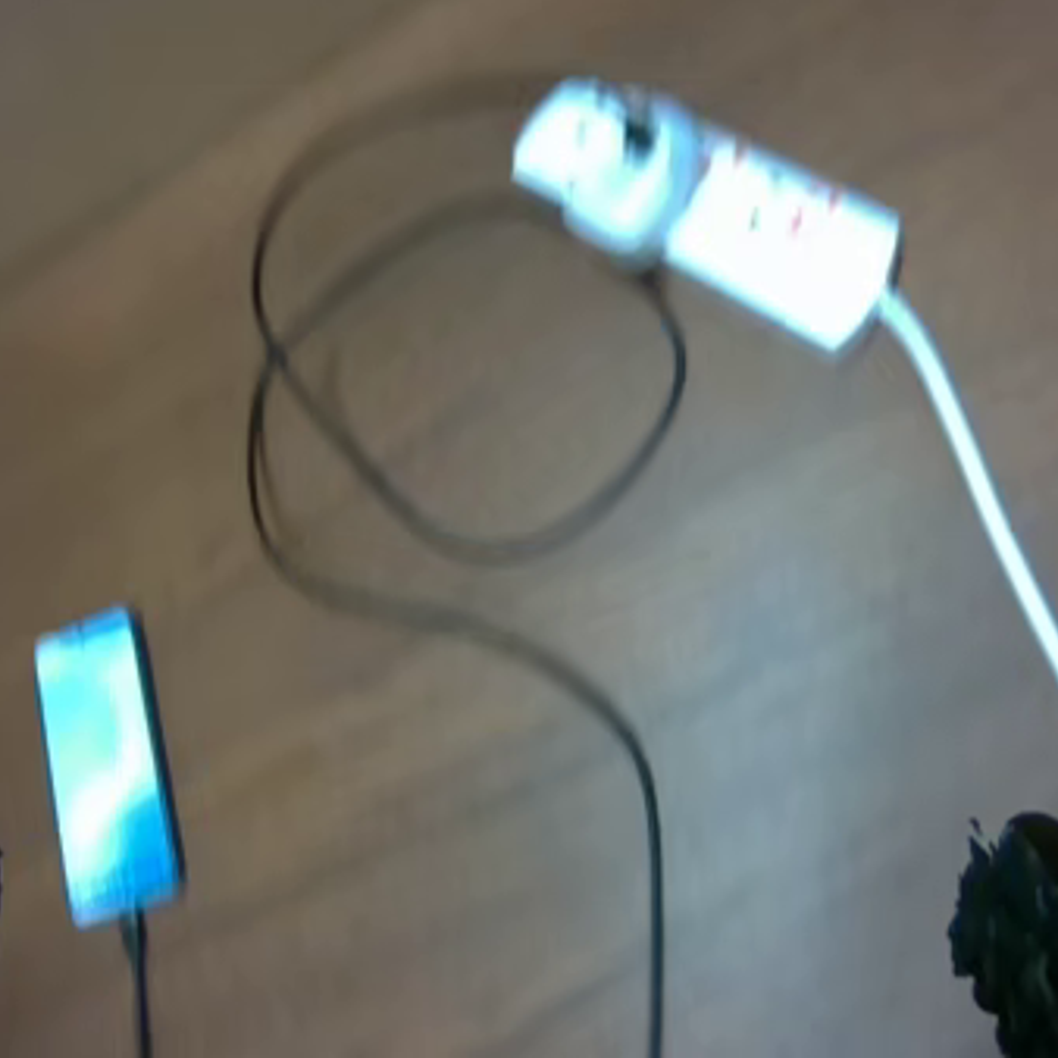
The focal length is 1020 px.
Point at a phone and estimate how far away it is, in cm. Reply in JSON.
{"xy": [95, 687], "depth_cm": 58.4}
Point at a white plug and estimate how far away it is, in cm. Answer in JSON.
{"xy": [674, 195], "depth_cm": 48.5}
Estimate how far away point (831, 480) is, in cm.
47.5
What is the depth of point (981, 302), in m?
0.470
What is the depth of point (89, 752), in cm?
57.6
